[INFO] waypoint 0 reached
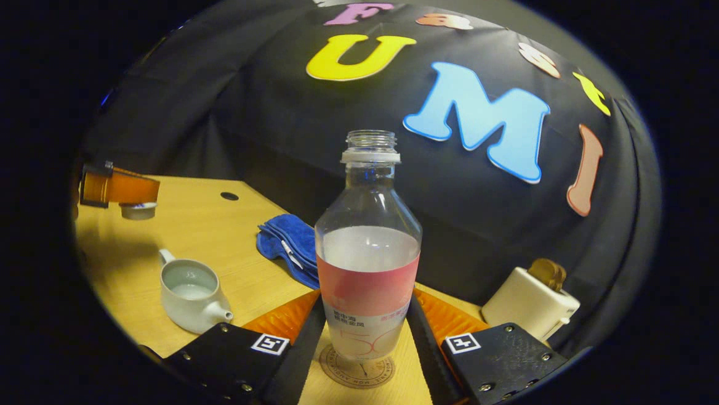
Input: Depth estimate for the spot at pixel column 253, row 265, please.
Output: 28.3 cm
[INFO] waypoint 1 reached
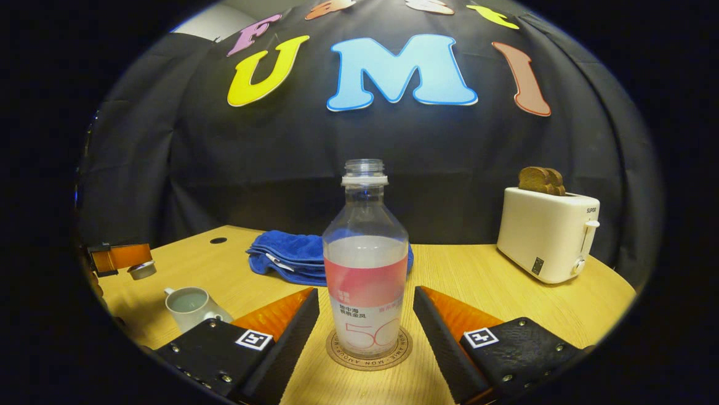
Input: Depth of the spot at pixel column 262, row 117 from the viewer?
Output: 50.0 cm
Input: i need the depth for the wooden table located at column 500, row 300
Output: 19.5 cm
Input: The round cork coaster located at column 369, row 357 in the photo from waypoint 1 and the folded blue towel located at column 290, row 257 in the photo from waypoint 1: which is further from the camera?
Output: the folded blue towel
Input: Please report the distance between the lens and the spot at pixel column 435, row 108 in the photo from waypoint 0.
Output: 41.7 cm
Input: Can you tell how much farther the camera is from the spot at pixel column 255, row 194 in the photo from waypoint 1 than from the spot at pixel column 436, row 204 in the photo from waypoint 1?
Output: 13.7 cm
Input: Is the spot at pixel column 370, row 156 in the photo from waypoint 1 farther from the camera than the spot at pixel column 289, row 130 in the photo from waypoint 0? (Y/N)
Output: N
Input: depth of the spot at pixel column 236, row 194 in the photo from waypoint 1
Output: 56.9 cm
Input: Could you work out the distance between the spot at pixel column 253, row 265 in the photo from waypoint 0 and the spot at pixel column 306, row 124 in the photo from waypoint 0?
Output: 45.8 cm
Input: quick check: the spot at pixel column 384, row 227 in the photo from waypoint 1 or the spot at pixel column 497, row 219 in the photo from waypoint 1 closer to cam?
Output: the spot at pixel column 384, row 227 in the photo from waypoint 1
